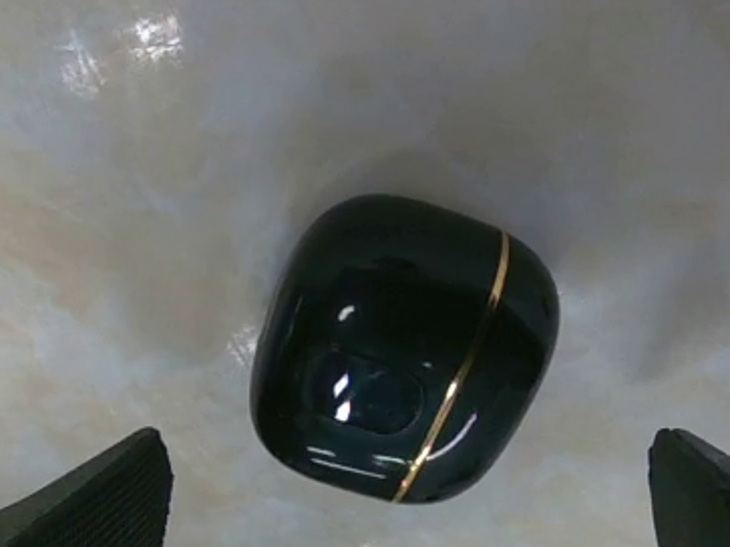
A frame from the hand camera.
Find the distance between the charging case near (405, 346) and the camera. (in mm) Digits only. 128
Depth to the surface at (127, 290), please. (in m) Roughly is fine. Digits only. 0.15
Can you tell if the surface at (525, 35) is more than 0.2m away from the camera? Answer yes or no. no
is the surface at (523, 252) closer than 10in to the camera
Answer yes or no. yes
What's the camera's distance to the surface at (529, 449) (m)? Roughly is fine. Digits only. 0.17
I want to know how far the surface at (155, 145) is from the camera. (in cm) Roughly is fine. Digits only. 14
